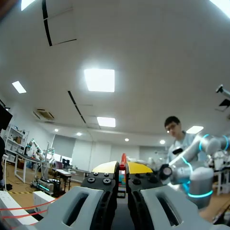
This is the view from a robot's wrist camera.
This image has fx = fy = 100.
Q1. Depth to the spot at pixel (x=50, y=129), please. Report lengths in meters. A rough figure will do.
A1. about 4.88 m

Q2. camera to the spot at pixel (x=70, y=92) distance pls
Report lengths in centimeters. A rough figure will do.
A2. about 238 cm

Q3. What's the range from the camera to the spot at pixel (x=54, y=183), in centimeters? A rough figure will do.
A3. about 177 cm

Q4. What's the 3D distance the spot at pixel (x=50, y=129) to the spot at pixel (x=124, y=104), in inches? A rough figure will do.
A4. about 183 in

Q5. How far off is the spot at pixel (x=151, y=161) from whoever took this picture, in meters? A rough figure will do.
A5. about 1.91 m

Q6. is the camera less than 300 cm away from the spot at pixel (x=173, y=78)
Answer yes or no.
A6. yes

